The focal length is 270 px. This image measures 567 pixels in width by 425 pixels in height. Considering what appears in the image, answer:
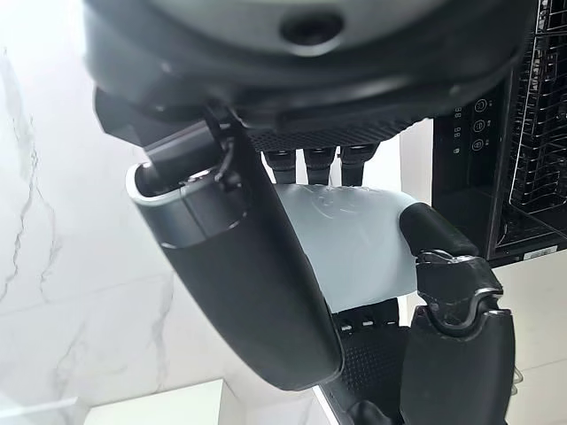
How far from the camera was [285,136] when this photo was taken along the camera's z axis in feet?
0.280

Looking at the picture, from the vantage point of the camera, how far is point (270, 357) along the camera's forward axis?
0.273 ft

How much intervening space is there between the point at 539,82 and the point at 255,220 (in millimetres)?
393

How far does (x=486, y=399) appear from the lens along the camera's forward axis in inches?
4.03

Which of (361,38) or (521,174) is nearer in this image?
(361,38)

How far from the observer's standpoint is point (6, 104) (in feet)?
2.273

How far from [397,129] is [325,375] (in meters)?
0.083

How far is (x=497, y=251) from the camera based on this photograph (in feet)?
1.283

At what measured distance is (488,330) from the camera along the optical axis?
102 millimetres

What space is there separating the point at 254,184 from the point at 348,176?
0.091 m

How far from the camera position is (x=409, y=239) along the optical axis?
0.433 ft

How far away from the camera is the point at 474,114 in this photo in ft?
0.986

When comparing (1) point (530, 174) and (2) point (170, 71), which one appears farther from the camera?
(1) point (530, 174)

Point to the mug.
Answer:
(350,239)

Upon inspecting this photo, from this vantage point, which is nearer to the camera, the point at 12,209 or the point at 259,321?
the point at 259,321

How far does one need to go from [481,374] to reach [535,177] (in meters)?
0.367

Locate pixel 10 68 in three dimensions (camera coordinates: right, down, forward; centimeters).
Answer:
(-68.8, -38.6, 66.0)

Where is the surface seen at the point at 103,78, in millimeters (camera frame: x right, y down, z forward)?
(-31, -25, 47)
